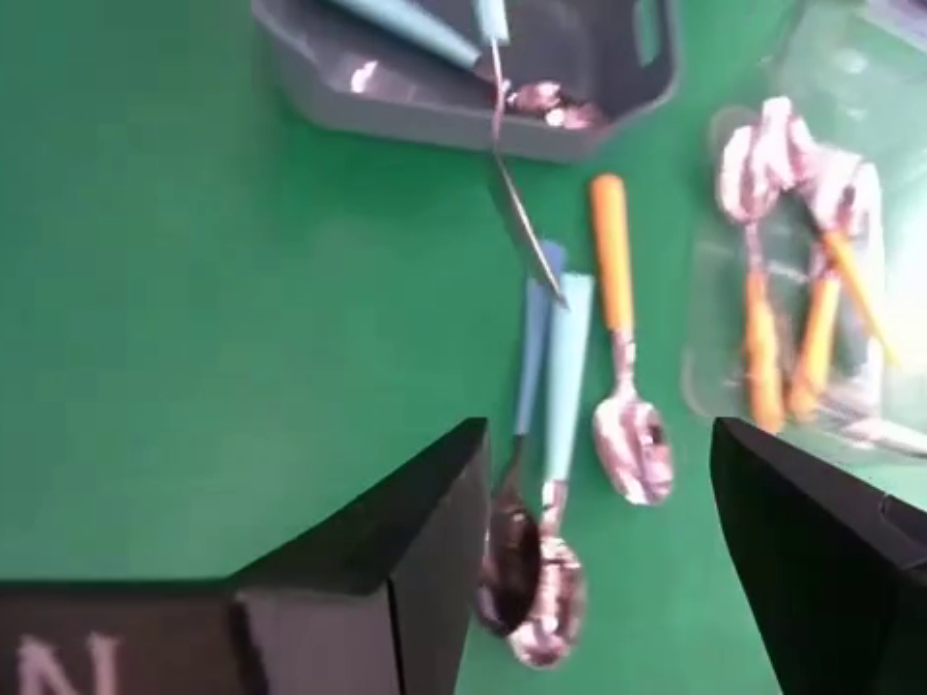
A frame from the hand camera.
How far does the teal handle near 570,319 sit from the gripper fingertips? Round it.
about 23 centimeters
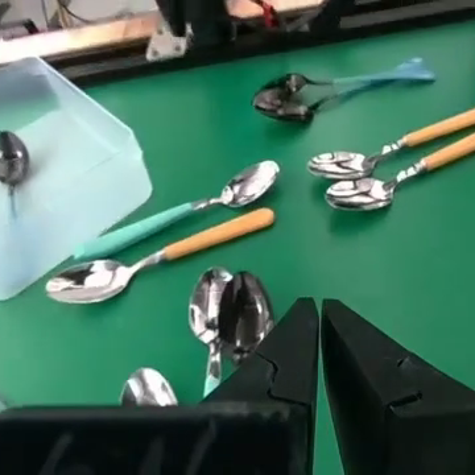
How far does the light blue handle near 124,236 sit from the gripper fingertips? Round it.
about 30 centimeters
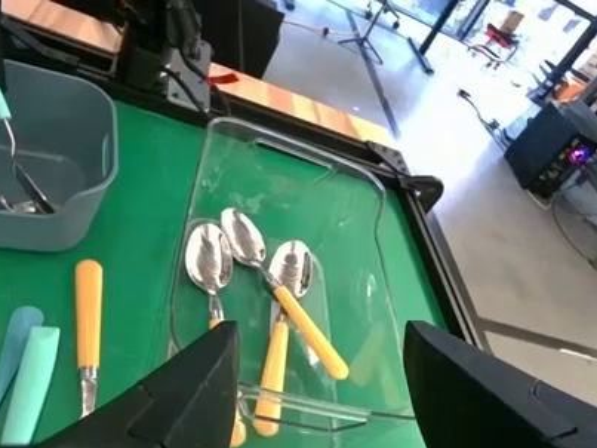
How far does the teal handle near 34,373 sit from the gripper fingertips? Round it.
about 25 centimeters
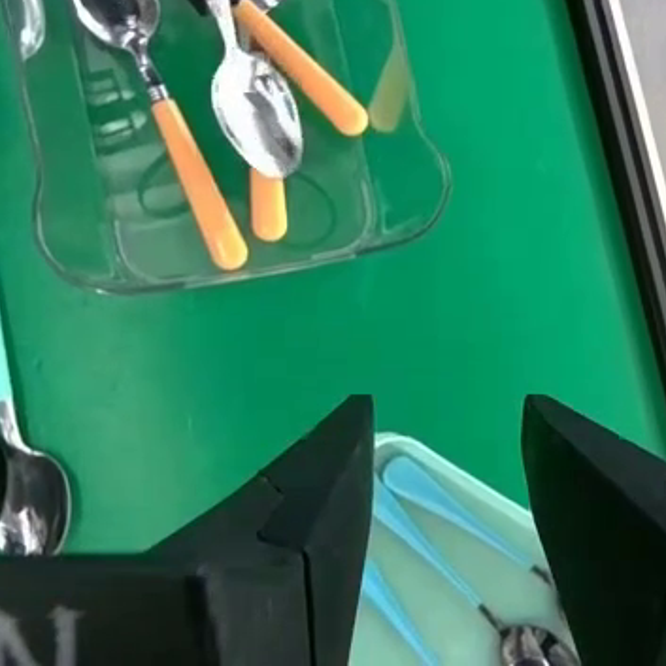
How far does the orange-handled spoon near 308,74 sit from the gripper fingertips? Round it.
about 28 centimeters
